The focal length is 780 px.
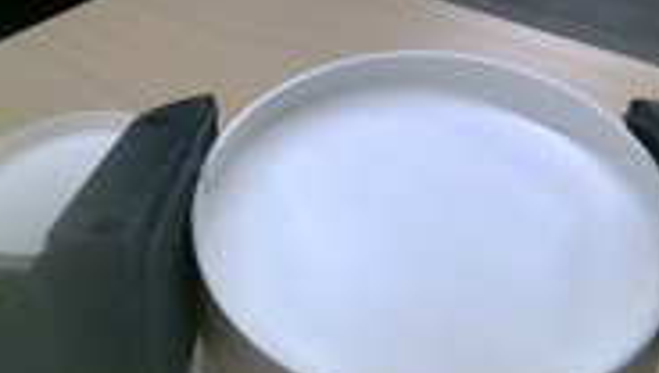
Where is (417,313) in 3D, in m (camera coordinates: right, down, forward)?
(0.009, 0.012, 0.079)

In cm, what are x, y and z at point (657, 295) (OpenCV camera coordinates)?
(3.3, 1.1, 7.8)

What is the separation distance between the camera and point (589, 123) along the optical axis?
94 mm

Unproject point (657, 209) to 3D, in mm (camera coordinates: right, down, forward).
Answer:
(36, 3, 86)

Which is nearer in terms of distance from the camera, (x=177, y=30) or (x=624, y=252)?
(x=624, y=252)

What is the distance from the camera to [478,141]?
9.6 cm

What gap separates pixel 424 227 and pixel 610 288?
20 millimetres

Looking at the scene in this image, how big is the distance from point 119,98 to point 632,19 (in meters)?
1.33

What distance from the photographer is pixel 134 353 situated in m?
0.07

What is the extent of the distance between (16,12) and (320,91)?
3.351 ft

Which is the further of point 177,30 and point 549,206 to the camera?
point 177,30

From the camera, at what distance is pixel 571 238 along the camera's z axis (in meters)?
0.09

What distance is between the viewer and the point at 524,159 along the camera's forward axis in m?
0.09

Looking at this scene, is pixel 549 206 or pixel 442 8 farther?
pixel 442 8

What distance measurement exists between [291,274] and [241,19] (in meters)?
0.48

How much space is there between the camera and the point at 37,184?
184 millimetres

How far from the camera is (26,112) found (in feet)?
1.55

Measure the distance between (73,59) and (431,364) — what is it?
491 millimetres

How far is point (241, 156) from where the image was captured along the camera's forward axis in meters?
0.09

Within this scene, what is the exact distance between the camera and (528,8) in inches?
63.74
